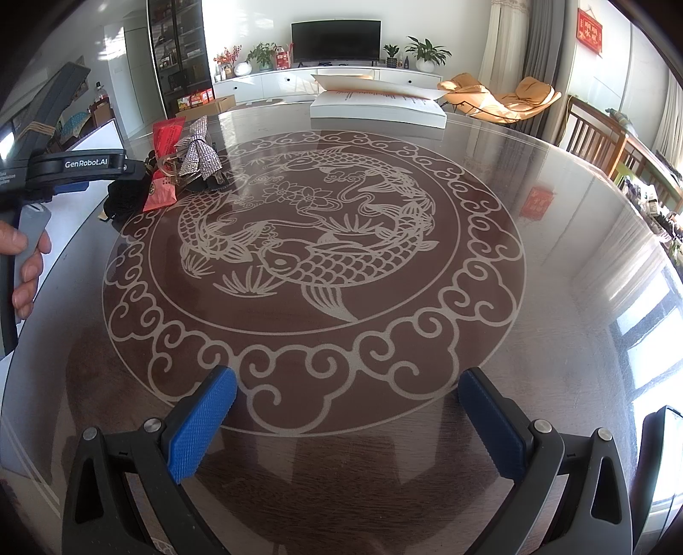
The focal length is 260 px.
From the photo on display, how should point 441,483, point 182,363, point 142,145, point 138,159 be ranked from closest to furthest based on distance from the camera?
point 441,483 → point 182,363 → point 138,159 → point 142,145

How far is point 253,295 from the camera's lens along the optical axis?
143mm

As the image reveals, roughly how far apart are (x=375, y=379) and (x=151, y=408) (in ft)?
0.390

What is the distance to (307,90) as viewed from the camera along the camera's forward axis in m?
2.086

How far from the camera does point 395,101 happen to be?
0.331m

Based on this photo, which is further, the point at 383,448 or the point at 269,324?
the point at 269,324

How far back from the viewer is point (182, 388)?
0.358 feet

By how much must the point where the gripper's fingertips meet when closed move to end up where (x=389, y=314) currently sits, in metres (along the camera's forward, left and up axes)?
(0.007, -0.022, 0.025)

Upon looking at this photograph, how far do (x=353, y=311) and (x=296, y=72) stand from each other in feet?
9.540

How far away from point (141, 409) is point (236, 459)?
0.063 m

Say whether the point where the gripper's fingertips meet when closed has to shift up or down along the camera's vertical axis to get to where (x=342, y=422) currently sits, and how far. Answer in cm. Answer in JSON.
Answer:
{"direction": "down", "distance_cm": 1.9}

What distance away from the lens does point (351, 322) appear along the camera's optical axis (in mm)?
134

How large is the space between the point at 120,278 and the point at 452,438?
0.246 m

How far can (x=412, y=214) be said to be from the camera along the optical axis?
0.188 meters

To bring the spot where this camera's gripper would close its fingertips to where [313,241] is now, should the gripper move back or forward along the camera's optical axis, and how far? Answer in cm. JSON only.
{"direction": "forward", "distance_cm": 3.9}

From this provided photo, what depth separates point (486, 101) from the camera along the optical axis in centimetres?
123.0

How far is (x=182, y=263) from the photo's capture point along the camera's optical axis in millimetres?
159

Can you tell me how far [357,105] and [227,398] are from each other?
39.5cm

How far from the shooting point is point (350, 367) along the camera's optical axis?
0.119 meters

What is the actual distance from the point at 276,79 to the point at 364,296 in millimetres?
2974

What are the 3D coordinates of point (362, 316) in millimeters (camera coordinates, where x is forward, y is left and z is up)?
(136, -9, -12)

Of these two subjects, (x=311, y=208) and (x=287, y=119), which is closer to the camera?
(x=311, y=208)

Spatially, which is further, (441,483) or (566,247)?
(566,247)

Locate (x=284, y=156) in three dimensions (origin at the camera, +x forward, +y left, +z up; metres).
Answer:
(0.250, 0.066, 0.147)

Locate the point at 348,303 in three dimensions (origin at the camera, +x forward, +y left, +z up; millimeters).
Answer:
(140, -1, -6)

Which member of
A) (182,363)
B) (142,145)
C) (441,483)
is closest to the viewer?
(441,483)

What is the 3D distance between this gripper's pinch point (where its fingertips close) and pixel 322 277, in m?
0.052
